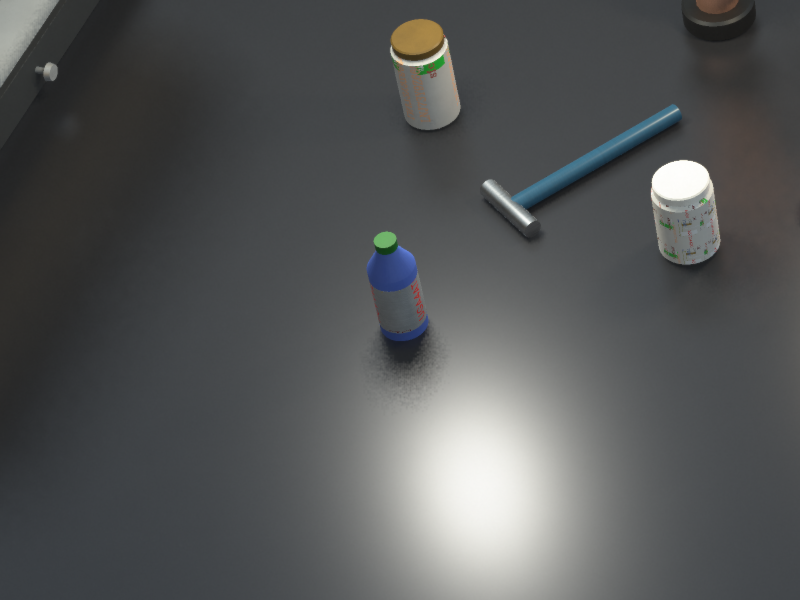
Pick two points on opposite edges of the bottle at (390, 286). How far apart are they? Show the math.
Real size ~ 6.3 cm
Edge pixels: (372, 291), (419, 280)
Size in pixels = sqrt((419 - 372)**2 + (291 - 280)**2) = 48 px
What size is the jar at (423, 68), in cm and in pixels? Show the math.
Real size ~ 15.9 cm
Edge pixels: (413, 20), (436, 128)
Size in pixels = sqrt((436 - 413)**2 + (128 - 20)**2) = 110 px
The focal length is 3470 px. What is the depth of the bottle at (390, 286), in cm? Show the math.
Depth = focal length * real size / size in pixels = 3470 * 6.3 / 48 = 455.4 cm
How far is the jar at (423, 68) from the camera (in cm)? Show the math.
Depth = focal length * real size / size in pixels = 3470 * 15.9 / 110 = 501.6 cm
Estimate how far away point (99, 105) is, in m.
5.04
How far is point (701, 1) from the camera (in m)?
4.91
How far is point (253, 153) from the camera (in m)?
4.92
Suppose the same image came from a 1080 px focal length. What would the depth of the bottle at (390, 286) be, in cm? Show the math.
Depth = focal length * real size / size in pixels = 1080 * 6.3 / 48 = 141.8 cm
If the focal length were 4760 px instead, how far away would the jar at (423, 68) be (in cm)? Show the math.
Depth = focal length * real size / size in pixels = 4760 * 15.9 / 110 = 688.0 cm
